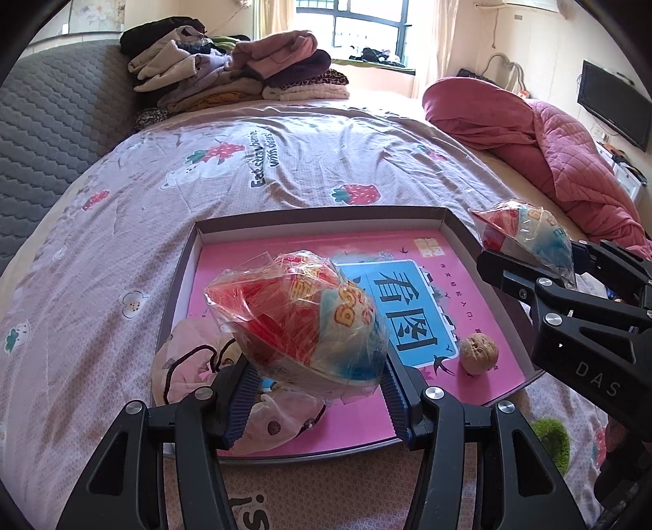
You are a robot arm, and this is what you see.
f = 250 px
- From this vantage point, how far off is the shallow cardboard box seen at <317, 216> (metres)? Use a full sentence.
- In this image, the depth of the shallow cardboard box seen at <317, 216> is roughly 0.267m.
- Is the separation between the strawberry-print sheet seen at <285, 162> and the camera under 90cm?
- Yes.
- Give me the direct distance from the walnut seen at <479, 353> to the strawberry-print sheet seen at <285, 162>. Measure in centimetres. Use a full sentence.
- The segment joining the walnut seen at <479, 353> and the strawberry-print sheet seen at <285, 162> has a length of 38.6cm.
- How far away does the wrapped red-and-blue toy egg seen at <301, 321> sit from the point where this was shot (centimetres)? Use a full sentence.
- The estimated depth of the wrapped red-and-blue toy egg seen at <301, 321> from the camera is 7.8cm.
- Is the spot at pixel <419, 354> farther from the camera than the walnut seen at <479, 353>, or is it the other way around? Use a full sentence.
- Between the spot at pixel <419, 354> and the walnut seen at <479, 353>, the greater distance from the camera belongs to the spot at pixel <419, 354>.
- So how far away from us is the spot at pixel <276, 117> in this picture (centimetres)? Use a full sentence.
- The distance from the camera to the spot at pixel <276, 117> is 57.1cm.
